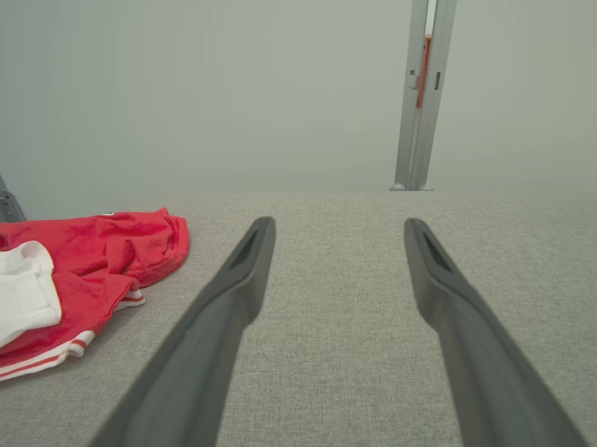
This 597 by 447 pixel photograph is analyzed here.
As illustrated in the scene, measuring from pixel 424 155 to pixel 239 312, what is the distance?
0.72 meters

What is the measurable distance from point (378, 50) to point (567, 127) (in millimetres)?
460

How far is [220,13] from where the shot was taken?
0.61 m

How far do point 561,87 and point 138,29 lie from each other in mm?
869

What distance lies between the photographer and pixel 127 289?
271 millimetres

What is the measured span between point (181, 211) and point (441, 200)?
0.35 meters

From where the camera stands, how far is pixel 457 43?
587mm

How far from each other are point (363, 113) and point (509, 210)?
38.9cm

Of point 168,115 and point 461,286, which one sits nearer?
point 461,286

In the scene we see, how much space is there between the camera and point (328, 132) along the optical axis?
2.329ft

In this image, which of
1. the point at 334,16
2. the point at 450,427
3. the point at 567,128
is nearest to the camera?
the point at 450,427

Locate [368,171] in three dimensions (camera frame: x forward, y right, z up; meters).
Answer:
(0.751, 0.168, 0.124)

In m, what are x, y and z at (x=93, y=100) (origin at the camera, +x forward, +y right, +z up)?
(0.709, -0.438, 0.264)

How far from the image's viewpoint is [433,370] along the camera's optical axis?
0.708 feet

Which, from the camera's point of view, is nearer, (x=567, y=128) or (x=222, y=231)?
(x=222, y=231)

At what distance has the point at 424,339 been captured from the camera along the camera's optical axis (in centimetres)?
23.5

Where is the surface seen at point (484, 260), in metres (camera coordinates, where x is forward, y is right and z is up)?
(0.301, 0.184, -0.037)

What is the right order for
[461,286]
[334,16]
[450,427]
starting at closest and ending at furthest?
[461,286], [450,427], [334,16]

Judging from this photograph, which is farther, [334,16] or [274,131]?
[274,131]

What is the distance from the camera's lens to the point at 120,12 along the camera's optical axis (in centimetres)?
61.7

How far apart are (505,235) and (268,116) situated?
0.53 m

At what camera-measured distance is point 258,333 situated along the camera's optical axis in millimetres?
253

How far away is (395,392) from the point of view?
207mm
